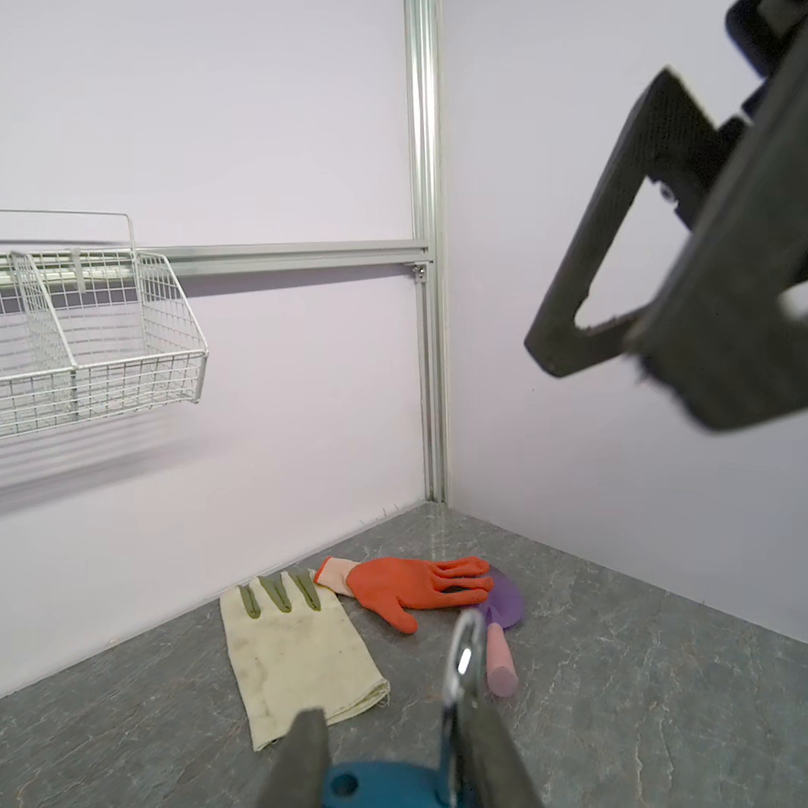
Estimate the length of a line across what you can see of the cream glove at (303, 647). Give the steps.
Actual size ~ 13.1 cm
Opposite edges: (233, 672), (355, 629)
Size in pixels = sqrt((355 - 233)**2 + (672 - 629)**2) = 129 px
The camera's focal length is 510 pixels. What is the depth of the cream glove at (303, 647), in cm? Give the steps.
Depth = focal length * actual size / size in pixels = 510 * 13.1 / 129 = 51.8 cm
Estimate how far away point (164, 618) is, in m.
0.626
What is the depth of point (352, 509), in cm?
83.6
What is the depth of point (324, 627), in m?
0.568
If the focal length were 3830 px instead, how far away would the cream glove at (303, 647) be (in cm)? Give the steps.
Depth = focal length * actual size / size in pixels = 3830 * 13.1 / 129 = 388.9 cm
